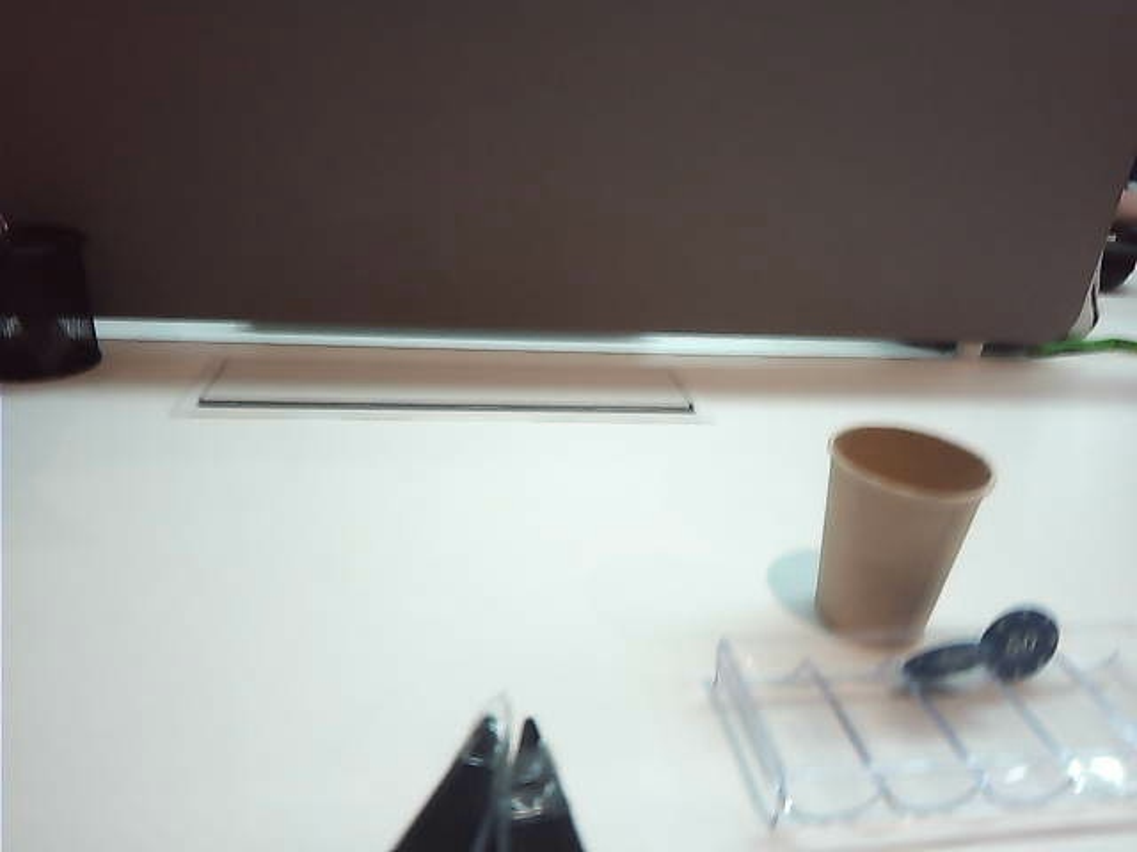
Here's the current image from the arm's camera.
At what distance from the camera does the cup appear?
35.6 centimeters

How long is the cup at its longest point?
10.9 centimeters

